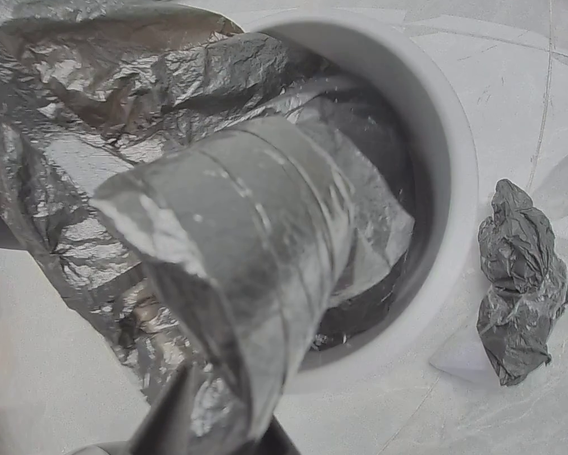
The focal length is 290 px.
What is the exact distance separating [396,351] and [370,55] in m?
0.146

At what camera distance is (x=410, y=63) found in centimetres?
12.7

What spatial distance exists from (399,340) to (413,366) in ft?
0.844

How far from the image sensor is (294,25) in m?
0.158

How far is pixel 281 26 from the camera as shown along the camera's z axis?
6.36 inches

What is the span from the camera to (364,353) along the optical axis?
12.8cm

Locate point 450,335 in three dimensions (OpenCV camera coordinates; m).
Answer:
(0.190, 0.120, 0.314)

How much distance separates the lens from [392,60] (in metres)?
0.136

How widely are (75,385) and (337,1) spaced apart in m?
1.177

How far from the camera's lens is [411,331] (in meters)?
0.121

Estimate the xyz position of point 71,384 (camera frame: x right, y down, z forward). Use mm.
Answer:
(-643, 531, 719)

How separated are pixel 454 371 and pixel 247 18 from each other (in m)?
0.648

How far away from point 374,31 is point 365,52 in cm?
1.5

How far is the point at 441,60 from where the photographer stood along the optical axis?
1.077ft

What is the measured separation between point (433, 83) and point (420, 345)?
0.977 feet

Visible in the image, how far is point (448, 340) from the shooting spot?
31.2 centimetres

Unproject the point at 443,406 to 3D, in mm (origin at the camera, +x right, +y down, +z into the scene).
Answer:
(194, 204, 307)

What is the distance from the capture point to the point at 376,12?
367 millimetres
